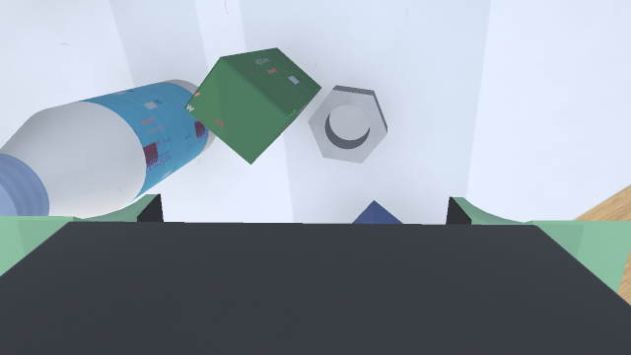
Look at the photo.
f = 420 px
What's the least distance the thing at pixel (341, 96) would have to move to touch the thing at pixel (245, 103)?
0.2 inches
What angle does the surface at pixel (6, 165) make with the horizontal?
90 deg
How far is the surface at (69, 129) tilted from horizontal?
67 deg
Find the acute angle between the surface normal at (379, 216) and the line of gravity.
90 deg
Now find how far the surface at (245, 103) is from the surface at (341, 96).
3.1 inches
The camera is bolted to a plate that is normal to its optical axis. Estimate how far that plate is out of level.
21 deg
